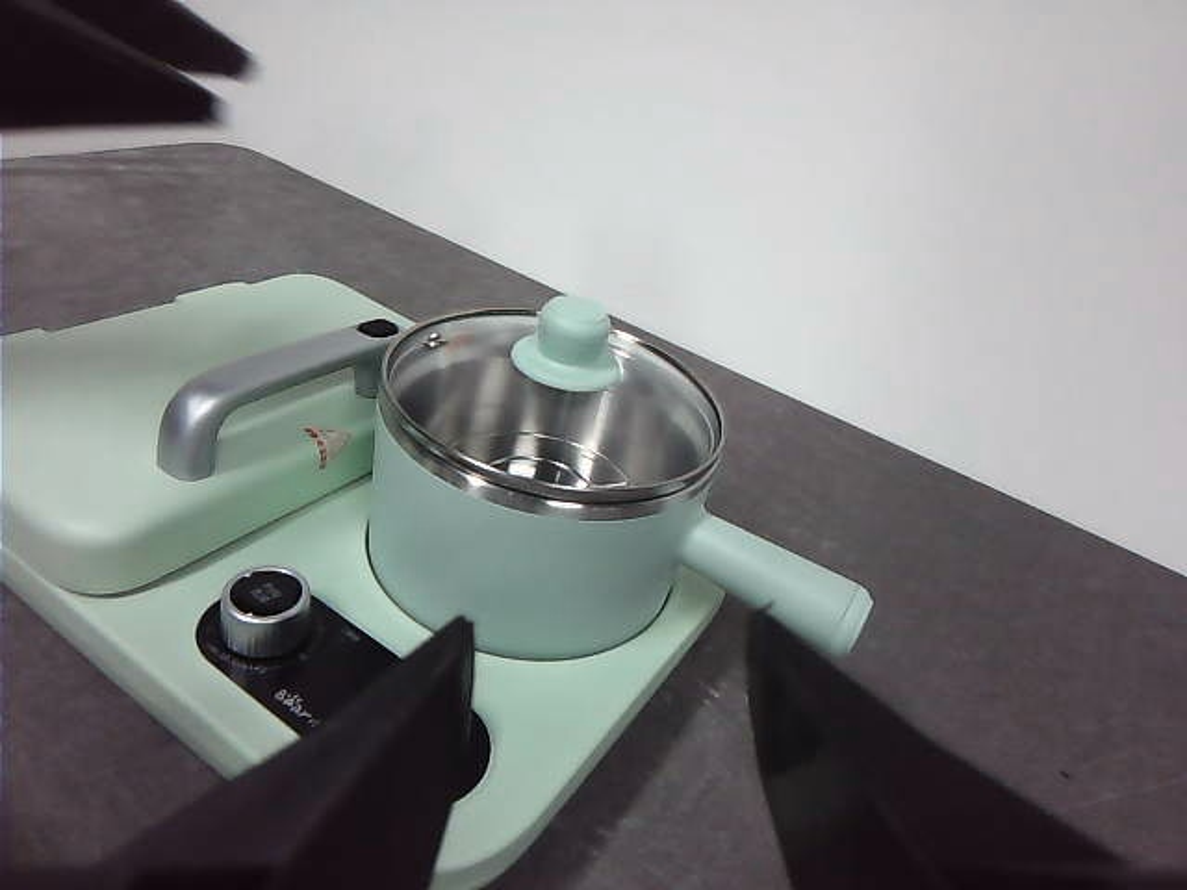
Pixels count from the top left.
With x increasing rightward, is the step dx from the knob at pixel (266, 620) to the image centre positive? -> yes
If a sheet were pulled sideways across the picture so it covered the knob before the lid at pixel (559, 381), which side would it come from, right or left? -> left
Shooting from very close at one fixed distance, which of the knob or the lid would need fewer photos stitched together to cover all of it? -> the knob
Set down on a tray, which would leave less free space on it, the knob or the lid? -> the lid
